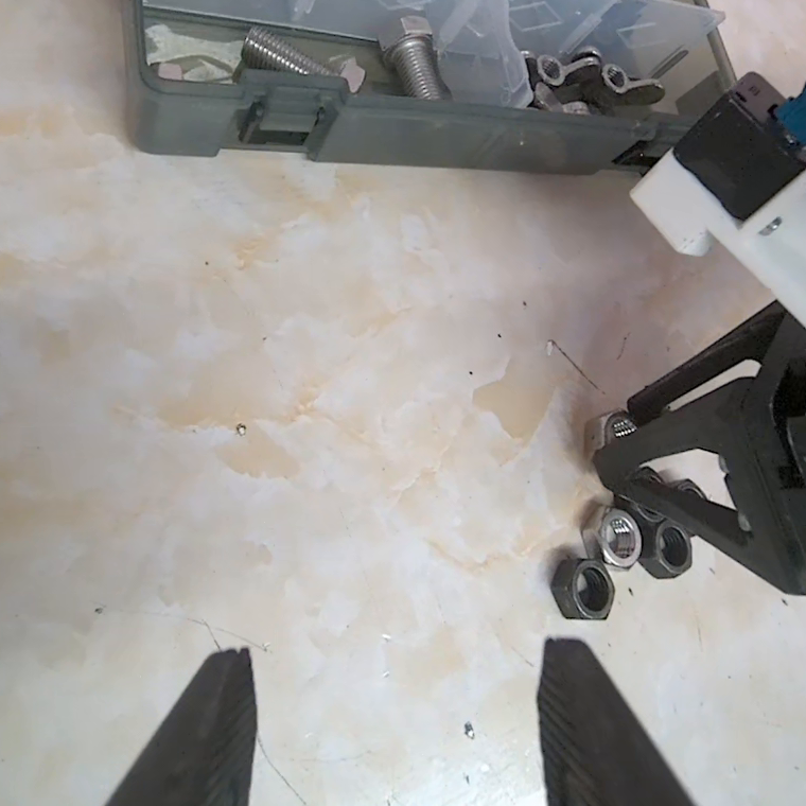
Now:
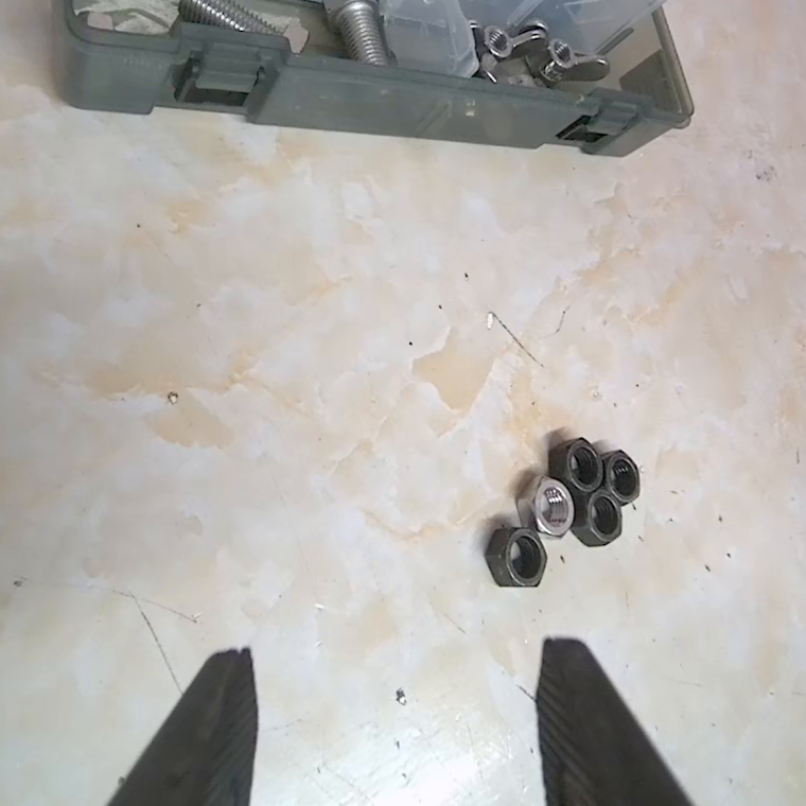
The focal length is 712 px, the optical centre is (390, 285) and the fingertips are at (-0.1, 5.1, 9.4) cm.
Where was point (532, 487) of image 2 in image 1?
[598, 517]
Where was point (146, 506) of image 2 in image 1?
[218, 535]
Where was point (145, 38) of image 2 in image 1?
[212, 86]
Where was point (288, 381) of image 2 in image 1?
[352, 411]
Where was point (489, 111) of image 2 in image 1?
[543, 140]
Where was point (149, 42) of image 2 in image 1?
[215, 90]
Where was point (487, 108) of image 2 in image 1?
[541, 137]
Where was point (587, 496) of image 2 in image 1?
[654, 527]
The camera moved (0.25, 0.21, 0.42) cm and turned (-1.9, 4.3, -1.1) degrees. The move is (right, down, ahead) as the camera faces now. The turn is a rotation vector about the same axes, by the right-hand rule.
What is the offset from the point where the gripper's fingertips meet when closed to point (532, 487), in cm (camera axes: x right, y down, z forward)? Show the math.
Same point in image 1: (598, 517)
Lens distortion: small
Corrected for the turn = (598, 517) rotated by (1.9, -4.3, 1.1) degrees = (535, 490)
Disparity in x = 535 - 532 = 3 px, too small to triangulate
Depth by eye ≈ 29.6 cm
Right of the camera ≈ 5.9 cm
Down from the camera ≈ 7.9 cm
From the fingertips = (right, down, depth) - fingertips = (5.9, 7.9, 29.6) - (-0.1, 5.1, 9.4) = (6.0, 2.8, 20.2) cm
Between the fingers? no
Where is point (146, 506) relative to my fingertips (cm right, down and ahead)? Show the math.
Same point in image 1: (218, 535)
Lens distortion: small, but non-square pixels can throw off triangulation
Depth by eye ≈ 22.6 cm
Right of the camera ≈ -7.8 cm
Down from the camera ≈ 6.6 cm
From the fingertips = (right, down, depth) - fingertips = (-7.8, 6.6, 22.6) - (-0.1, 5.1, 9.4) = (-7.7, 1.5, 13.2) cm
Between the fingers? no
